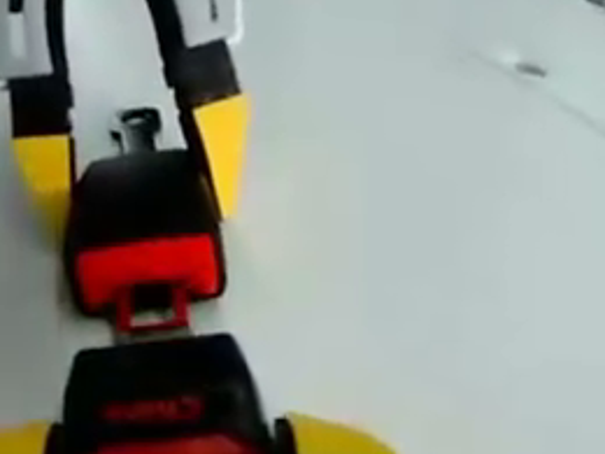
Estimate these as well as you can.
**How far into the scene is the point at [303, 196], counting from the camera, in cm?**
It's about 21.9 centimeters away.

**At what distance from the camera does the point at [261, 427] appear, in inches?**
I'd say 4.3 inches.

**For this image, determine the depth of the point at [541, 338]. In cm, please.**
Around 16.6 centimeters.

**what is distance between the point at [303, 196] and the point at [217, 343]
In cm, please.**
Estimated: 10.4 centimeters.

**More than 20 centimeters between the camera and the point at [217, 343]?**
No

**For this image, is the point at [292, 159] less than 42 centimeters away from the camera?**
Yes

